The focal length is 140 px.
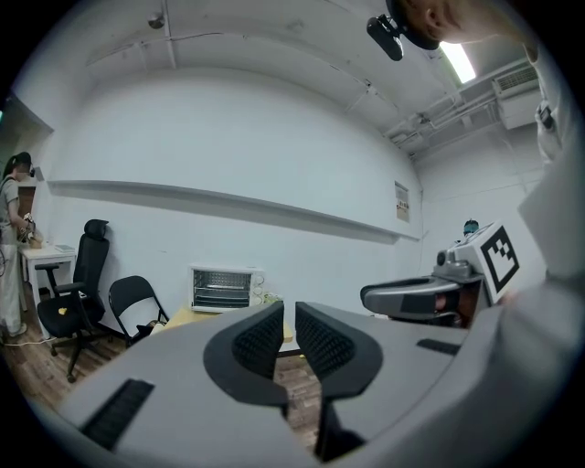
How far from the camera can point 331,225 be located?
57.06 inches

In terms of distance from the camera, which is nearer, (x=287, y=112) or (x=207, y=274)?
(x=207, y=274)

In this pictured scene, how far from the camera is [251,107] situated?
3.462ft

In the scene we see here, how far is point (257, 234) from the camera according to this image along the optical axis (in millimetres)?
1177

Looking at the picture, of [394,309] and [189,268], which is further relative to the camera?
[189,268]

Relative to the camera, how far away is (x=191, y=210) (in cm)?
98.8

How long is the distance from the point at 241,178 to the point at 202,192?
331mm

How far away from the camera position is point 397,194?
5.829 feet

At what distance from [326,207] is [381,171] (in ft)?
3.853

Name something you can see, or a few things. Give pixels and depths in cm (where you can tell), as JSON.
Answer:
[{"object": "person", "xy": [10, 246]}, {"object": "oven", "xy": [223, 287], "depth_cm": 89.7}]

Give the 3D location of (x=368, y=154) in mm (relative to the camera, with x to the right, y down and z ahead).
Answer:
(1022, -1069, 1565)

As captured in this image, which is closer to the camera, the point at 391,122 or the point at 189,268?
the point at 189,268

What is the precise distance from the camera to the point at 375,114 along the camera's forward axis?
4.905ft

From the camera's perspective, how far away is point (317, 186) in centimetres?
123.4

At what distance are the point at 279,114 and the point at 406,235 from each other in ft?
7.650

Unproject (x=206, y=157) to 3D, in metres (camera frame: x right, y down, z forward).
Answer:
(-0.685, -0.602, 0.909)

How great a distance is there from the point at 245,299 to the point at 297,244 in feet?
2.264

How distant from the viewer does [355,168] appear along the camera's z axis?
1.436m
